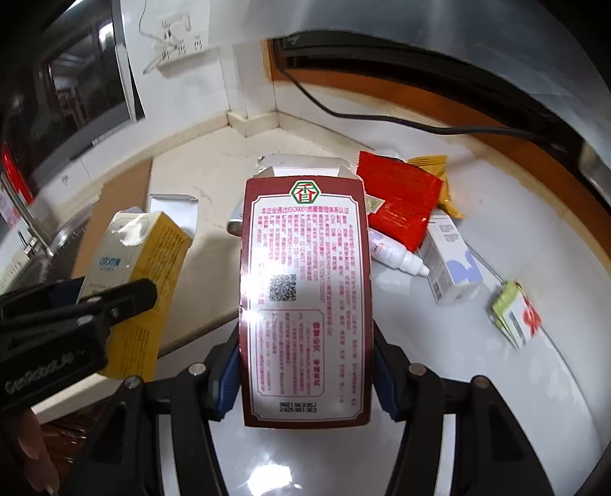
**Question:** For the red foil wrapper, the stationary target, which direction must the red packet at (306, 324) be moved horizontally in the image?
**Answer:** right

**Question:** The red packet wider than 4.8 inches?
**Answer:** no

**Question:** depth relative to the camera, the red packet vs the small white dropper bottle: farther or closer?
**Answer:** closer

